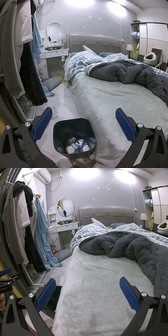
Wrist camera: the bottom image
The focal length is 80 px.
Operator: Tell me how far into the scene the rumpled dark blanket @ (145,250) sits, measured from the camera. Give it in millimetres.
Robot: Looks like 326mm.
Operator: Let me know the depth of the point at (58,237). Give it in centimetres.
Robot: The camera is 174.9cm from the point at (58,237).
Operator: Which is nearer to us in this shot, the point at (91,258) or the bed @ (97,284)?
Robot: Closer: the bed @ (97,284)
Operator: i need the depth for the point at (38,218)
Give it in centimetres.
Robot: Estimated at 92.2cm.
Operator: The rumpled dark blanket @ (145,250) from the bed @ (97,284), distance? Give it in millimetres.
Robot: It comes to 304mm.
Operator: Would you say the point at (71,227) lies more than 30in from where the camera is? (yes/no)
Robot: yes
